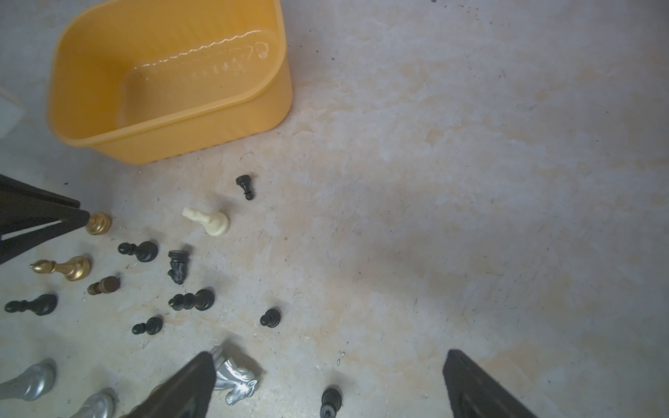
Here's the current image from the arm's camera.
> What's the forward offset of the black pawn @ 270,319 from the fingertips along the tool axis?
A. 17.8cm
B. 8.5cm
B. 8.5cm
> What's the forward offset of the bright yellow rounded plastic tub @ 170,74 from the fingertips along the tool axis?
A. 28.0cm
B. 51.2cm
A. 28.0cm
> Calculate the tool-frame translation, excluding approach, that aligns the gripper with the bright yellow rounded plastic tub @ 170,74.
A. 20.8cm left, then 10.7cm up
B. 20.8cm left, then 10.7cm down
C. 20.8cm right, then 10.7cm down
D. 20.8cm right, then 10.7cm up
A. 20.8cm left, then 10.7cm up
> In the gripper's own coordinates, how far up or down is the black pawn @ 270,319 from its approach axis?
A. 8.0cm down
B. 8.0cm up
A. 8.0cm down
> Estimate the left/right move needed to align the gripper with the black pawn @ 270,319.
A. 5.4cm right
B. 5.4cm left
B. 5.4cm left
